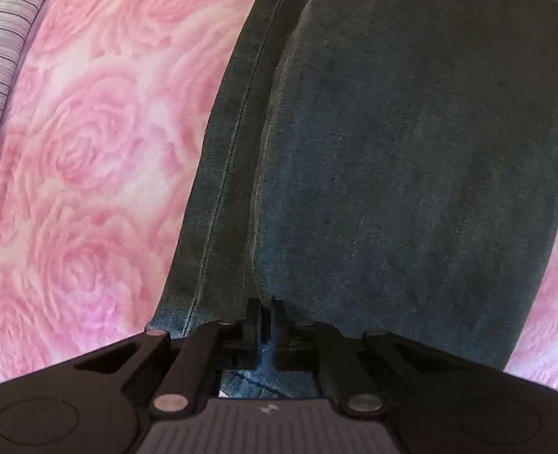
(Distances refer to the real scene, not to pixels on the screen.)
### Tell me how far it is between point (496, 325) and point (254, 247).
12.2 cm

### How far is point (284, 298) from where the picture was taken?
14.6 cm

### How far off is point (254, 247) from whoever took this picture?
14.9 cm

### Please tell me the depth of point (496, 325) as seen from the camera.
12.8 cm

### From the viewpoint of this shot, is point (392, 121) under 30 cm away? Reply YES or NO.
YES

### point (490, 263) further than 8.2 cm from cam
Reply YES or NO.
YES

